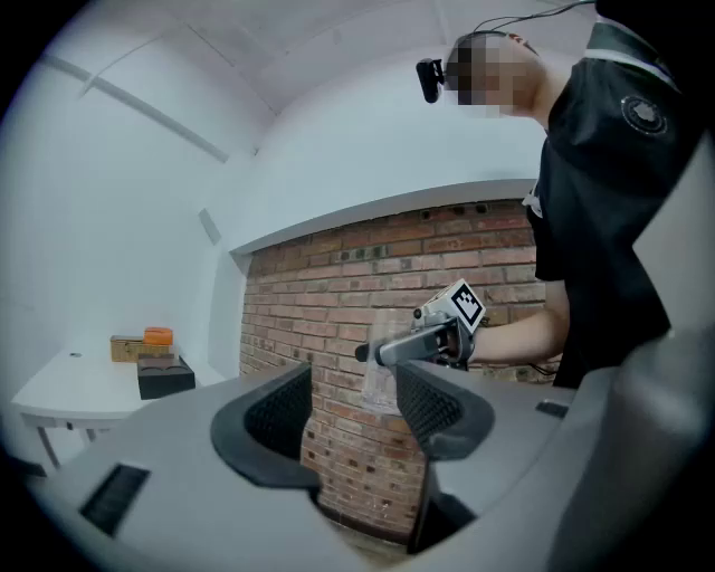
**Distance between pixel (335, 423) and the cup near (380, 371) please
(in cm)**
About 56.6 cm, straight-line.

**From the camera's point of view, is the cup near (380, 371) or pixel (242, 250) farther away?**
It's pixel (242, 250).

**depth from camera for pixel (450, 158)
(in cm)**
It's roughly 39.0 cm from the lens.

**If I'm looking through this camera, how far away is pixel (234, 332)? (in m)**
Somewhere near 0.864 m.

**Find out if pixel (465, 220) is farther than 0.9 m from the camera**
Nope

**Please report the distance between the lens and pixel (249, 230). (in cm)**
About 77.1 cm.

